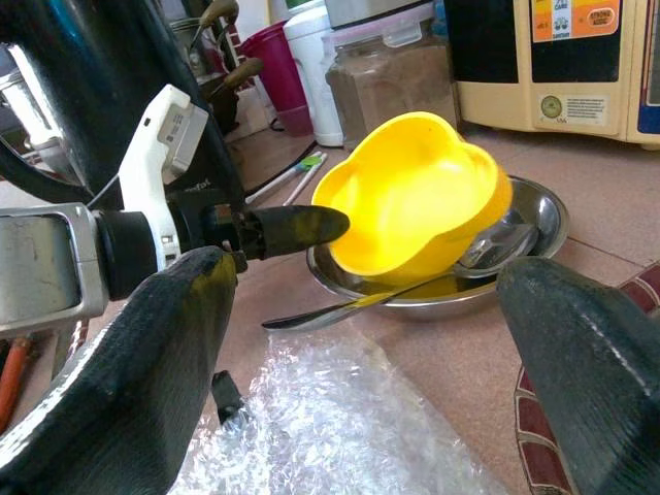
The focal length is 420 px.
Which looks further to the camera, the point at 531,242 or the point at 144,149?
the point at 531,242

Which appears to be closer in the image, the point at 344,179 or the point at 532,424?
the point at 532,424

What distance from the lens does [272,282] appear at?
12.53 inches

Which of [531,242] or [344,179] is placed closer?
[531,242]

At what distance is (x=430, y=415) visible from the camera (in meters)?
0.144

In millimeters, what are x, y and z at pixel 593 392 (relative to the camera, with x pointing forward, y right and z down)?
(66, 43, 24)

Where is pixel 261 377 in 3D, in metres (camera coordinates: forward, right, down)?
(0.202, -0.033, 0.066)

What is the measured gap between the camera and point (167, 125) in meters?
0.214

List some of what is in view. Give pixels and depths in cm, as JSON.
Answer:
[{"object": "bowl", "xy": [414, 195], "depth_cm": 27.2}]

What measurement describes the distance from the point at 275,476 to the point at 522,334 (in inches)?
4.22

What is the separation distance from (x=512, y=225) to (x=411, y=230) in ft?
0.208

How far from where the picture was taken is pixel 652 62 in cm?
26.4

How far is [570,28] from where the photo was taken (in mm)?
296

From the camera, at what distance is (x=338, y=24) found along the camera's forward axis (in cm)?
42.7

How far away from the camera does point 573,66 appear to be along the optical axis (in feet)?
1.004

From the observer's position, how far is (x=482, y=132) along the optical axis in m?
0.446

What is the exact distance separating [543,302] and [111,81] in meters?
0.392
